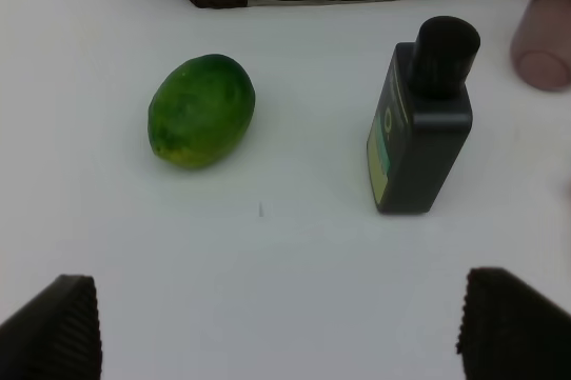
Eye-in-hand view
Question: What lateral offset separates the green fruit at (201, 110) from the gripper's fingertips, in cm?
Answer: Left by 3.9 centimetres

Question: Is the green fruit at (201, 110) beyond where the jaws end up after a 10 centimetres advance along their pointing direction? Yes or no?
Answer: Yes

